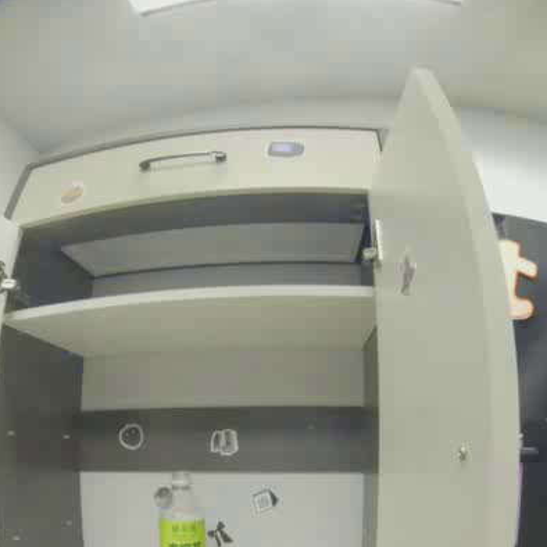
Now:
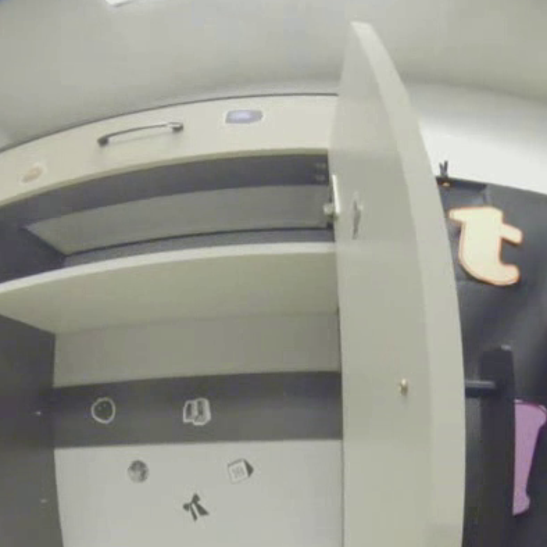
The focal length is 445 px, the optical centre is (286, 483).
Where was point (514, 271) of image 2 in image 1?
[528, 305]
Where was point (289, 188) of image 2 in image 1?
[326, 225]
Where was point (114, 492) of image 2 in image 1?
[139, 517]
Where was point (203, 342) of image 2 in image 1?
[233, 373]
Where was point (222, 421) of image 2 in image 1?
[249, 452]
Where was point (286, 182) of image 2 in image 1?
[324, 219]
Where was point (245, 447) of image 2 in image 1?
[269, 478]
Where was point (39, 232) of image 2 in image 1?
[73, 254]
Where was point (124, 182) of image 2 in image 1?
[164, 211]
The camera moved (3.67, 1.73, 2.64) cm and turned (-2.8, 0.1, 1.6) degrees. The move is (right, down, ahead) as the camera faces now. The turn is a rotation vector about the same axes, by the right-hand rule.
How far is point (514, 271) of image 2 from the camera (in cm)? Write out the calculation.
Same point in image 1: (528, 305)
Lens distortion: too large to triangulate
Estimated depth ≈ 85.1 cm
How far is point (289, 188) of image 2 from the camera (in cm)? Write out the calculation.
Same point in image 1: (326, 225)
Lens distortion: too large to triangulate
Estimated depth ≈ 48.4 cm
